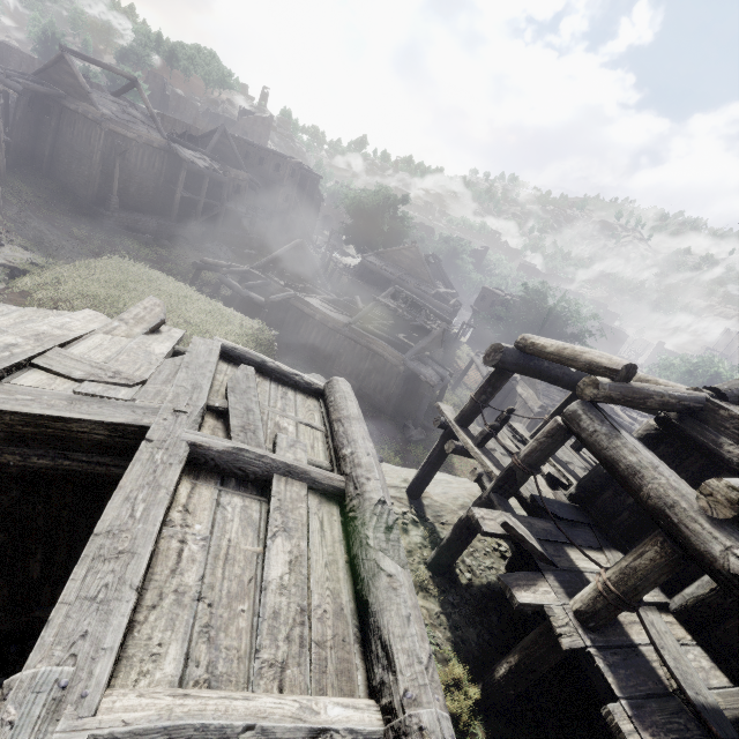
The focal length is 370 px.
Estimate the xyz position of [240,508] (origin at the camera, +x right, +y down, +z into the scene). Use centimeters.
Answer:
(-120, 130, 345)

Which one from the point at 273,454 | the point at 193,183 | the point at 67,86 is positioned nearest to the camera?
the point at 273,454

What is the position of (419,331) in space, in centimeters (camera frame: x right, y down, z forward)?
(417, -312, 3067)

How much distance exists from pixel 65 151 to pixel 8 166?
12.3 ft

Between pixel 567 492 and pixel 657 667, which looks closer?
pixel 657 667

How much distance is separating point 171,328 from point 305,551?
489 cm

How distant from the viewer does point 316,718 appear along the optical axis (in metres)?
2.28

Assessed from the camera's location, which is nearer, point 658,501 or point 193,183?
point 658,501

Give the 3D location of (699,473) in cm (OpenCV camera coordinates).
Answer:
(545, 173, 611)

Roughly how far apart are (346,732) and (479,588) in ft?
22.0

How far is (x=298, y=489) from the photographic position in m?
3.87

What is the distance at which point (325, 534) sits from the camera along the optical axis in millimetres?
3658

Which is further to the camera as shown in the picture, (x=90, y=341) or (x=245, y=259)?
(x=245, y=259)

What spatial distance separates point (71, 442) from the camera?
341cm

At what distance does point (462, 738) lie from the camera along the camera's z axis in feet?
17.9

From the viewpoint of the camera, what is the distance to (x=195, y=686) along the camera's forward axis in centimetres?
222

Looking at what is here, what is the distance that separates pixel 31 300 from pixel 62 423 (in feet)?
43.5

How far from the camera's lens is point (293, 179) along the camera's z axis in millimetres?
43125

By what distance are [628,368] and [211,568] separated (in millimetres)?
6206

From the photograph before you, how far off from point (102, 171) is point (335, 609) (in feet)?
114

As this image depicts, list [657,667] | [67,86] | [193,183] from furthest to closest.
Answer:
[193,183] → [67,86] → [657,667]

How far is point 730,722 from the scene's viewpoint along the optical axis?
4359 mm

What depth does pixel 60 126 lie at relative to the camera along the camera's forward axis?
27234 millimetres
